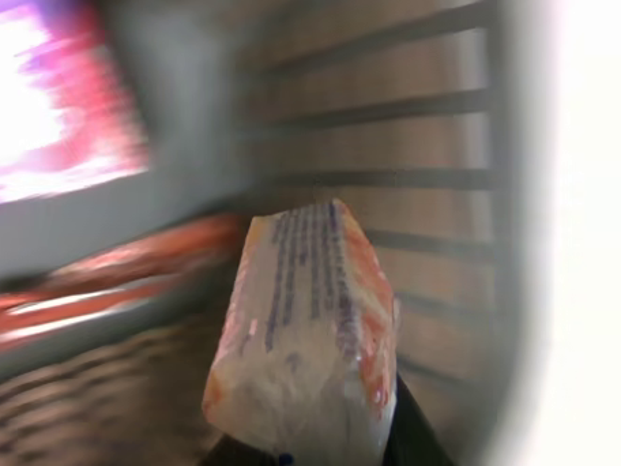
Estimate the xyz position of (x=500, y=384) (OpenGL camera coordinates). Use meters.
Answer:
(0.093, -0.074, -0.211)

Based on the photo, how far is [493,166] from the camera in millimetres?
198

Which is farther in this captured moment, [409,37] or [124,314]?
[124,314]

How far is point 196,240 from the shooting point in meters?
0.33

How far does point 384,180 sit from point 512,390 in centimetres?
12.5

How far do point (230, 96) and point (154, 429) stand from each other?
22.8cm

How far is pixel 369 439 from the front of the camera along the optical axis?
0.06 m

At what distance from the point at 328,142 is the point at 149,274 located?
0.16 metres

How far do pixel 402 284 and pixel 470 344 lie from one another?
0.155 ft

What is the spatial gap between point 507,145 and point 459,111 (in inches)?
1.05

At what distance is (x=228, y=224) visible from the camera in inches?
13.55

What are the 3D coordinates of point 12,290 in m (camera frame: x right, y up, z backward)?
(-0.185, -0.036, -0.279)

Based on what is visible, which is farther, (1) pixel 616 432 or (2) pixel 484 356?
(1) pixel 616 432

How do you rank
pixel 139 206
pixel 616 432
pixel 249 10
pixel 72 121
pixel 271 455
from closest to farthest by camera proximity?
1. pixel 271 455
2. pixel 72 121
3. pixel 249 10
4. pixel 139 206
5. pixel 616 432

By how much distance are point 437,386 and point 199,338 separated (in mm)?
165

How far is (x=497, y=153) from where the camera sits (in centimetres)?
19.5

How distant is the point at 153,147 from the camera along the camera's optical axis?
0.31 metres

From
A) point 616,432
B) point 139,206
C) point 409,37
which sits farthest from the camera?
point 616,432

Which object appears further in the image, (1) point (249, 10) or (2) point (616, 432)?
(2) point (616, 432)

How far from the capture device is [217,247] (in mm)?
341

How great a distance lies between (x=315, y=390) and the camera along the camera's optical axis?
61 mm

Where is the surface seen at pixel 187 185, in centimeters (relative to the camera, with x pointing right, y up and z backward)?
(-9.0, 3.4, -32.7)

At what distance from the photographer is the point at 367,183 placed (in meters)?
0.26
